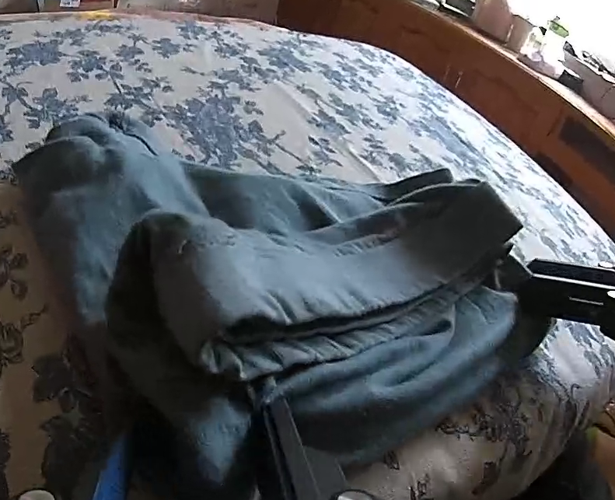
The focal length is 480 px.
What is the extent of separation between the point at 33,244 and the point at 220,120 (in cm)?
15.5

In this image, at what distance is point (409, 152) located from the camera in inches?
13.70

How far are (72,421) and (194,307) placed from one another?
0.188 feet

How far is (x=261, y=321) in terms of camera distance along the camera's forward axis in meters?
0.109

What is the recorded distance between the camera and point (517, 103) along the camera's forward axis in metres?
1.366

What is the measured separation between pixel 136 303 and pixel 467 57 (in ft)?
5.343

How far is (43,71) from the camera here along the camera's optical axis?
0.282 metres

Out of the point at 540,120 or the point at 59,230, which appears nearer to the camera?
the point at 59,230

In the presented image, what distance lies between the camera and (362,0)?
1.754m

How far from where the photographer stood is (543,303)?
19.6cm

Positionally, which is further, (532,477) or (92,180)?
(532,477)

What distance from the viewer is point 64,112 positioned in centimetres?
24.7

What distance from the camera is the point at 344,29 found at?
73.48 inches

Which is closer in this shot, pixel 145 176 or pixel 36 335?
pixel 36 335

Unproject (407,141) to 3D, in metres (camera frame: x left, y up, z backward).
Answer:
(-0.079, 0.083, -0.362)

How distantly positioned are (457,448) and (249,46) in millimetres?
391

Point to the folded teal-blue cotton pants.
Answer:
(287, 272)

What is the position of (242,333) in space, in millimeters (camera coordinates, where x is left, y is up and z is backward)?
(14, -19, -108)
